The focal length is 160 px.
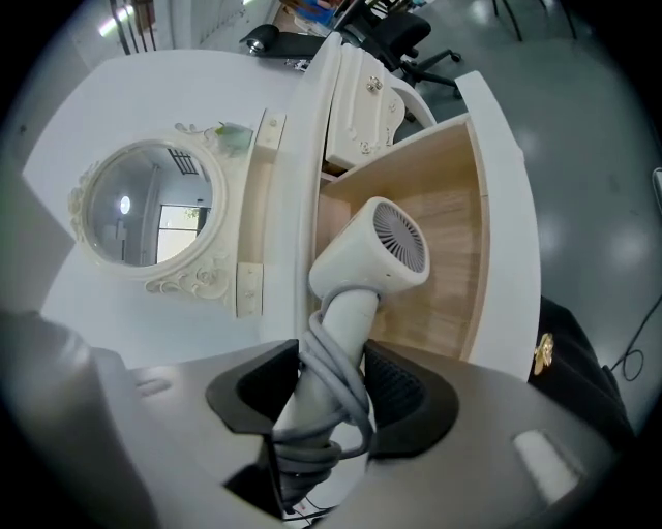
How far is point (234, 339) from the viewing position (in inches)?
21.33

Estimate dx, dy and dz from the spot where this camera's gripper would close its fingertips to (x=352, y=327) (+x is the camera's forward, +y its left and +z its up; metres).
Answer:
(-0.017, -0.019, 0.015)

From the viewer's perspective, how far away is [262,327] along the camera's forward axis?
1.450ft

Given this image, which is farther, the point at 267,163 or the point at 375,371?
the point at 267,163

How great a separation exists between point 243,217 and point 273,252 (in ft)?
0.620

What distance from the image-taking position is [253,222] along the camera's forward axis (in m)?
0.457

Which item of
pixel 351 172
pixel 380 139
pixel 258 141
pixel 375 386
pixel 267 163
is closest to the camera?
pixel 375 386

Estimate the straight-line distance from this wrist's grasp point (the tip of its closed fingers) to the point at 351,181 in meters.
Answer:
0.204

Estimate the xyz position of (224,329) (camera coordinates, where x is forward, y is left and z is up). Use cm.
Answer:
(51.9, 42.0, -25.9)

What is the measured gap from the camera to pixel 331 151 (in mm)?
208

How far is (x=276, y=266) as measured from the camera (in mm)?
303

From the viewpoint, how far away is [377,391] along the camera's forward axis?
7.4 cm

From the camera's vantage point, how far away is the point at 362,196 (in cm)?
25.0

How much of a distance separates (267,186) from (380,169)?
43.7 cm

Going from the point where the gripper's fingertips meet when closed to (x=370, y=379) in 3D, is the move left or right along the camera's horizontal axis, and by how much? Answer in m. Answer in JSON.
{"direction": "right", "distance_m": 0.031}

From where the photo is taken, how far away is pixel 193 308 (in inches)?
17.80

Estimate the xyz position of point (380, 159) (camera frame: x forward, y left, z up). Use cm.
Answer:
(14.8, -5.3, 11.4)

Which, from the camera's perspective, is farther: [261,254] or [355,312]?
[261,254]

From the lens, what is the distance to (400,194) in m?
0.204

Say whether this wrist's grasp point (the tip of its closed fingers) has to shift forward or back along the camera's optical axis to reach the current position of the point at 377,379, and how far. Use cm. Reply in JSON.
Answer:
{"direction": "back", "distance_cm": 3.2}

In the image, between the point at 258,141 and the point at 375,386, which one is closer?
the point at 375,386

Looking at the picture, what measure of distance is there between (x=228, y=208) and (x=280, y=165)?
0.245 metres

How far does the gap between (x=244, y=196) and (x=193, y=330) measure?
0.530m

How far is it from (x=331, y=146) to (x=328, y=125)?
0.152 feet

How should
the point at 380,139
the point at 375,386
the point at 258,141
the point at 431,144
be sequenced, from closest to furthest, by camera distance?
the point at 375,386 < the point at 431,144 < the point at 380,139 < the point at 258,141

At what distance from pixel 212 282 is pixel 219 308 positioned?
0.121 m

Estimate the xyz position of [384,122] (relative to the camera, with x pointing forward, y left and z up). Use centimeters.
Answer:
(23.6, -10.4, 27.9)
